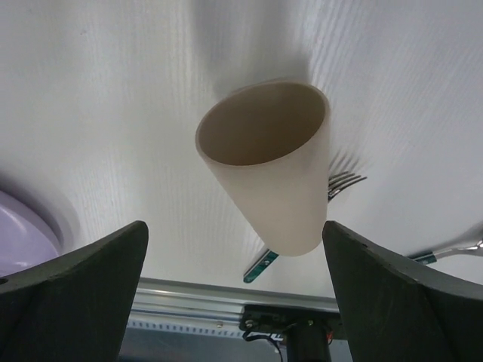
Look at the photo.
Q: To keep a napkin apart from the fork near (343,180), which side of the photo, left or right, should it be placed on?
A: Left
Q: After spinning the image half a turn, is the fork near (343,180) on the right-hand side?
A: No
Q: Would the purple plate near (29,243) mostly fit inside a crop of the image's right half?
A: No
